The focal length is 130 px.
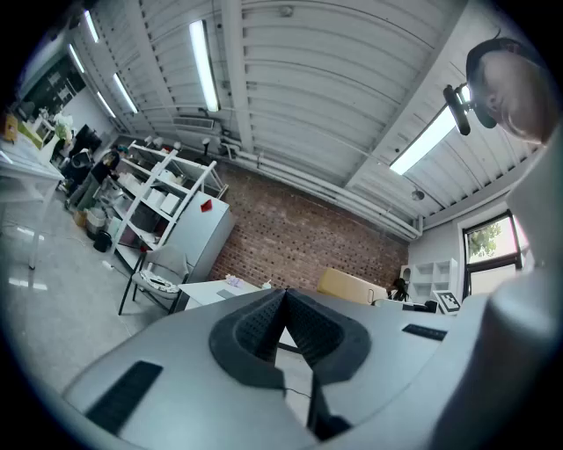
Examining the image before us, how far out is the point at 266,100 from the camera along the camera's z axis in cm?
152.2

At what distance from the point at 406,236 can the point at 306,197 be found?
8.142 ft

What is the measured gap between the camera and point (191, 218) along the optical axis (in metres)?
1.520

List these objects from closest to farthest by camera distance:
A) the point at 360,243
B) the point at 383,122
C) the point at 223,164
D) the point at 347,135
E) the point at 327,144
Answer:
the point at 383,122
the point at 347,135
the point at 327,144
the point at 360,243
the point at 223,164

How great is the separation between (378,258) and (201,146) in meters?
4.462

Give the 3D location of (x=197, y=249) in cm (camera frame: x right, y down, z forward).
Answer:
(-103.1, 31.0, 141.6)

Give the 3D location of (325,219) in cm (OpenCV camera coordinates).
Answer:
(76.8, -7.6, 238.9)

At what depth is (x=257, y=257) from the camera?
2068 millimetres

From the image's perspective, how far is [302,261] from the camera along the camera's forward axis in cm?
211.1

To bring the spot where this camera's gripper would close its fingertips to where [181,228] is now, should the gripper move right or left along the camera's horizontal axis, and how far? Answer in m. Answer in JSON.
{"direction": "left", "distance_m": 1.319}

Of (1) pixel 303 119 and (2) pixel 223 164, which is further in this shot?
(2) pixel 223 164

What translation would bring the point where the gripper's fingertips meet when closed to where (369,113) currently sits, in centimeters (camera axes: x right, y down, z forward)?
(104.0, -138.8, 105.3)

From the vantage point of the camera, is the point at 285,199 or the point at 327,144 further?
the point at 285,199

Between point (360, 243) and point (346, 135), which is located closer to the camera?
point (346, 135)

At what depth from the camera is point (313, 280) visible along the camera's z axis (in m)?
2.021

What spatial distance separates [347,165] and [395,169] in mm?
832

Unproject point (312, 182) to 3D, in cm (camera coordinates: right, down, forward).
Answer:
(51.6, -72.7, 225.7)

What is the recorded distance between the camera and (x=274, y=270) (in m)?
2.030

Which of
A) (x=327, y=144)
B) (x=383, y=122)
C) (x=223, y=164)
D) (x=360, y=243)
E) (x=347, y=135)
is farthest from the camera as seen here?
(x=223, y=164)

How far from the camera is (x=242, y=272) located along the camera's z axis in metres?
1.969

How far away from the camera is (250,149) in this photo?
7.945ft

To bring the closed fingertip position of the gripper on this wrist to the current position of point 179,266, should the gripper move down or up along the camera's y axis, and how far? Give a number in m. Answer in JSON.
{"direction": "down", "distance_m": 0.443}

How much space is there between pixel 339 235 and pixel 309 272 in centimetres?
87.8

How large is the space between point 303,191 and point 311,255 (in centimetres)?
123.8

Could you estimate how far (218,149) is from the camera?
2.355 meters

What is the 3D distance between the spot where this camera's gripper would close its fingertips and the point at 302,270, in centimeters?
209.9

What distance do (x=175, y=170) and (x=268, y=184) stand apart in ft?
6.215
